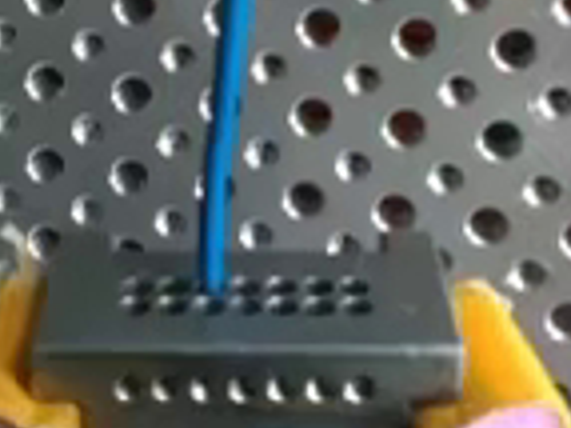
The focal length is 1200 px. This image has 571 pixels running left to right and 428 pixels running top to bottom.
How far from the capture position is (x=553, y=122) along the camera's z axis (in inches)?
9.93

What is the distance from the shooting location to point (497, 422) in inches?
4.48

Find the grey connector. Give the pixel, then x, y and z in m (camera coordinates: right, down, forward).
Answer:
(245, 326), at (-0.004, 0.011, 0.116)

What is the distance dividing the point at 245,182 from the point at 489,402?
0.158 m

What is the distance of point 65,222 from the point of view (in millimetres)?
279

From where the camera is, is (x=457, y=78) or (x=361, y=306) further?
(x=457, y=78)

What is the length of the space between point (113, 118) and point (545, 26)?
95mm

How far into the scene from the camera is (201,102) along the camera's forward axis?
10.35 inches

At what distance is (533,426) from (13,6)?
0.178 meters

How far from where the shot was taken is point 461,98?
0.255m

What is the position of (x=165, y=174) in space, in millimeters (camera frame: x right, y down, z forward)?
(-27, -9, 270)

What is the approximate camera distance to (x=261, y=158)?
268 mm

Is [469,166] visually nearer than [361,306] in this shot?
No

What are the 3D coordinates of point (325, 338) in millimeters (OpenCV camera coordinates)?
(4, 12, 115)

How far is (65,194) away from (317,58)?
6.8 centimetres

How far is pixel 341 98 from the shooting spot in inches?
10.10

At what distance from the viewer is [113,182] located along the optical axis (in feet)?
0.897
